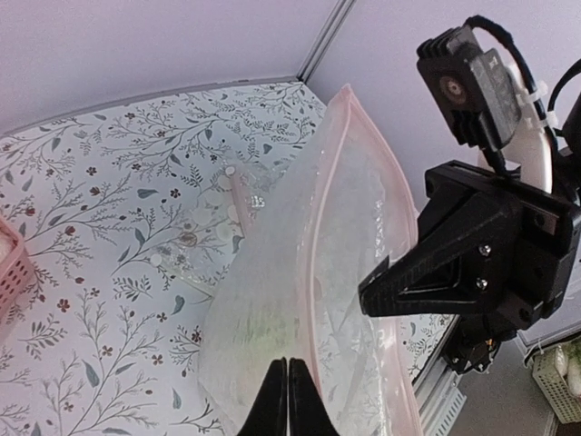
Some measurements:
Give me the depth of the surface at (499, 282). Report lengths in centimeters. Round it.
Roughly 13cm
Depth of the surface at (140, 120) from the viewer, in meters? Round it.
Roughly 0.51m
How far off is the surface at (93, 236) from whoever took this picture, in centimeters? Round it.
Roughly 36cm
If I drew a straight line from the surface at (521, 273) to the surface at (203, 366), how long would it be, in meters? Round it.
Roughly 0.32m
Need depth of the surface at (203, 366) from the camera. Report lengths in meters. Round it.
Roughly 0.32m
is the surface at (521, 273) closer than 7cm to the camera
No
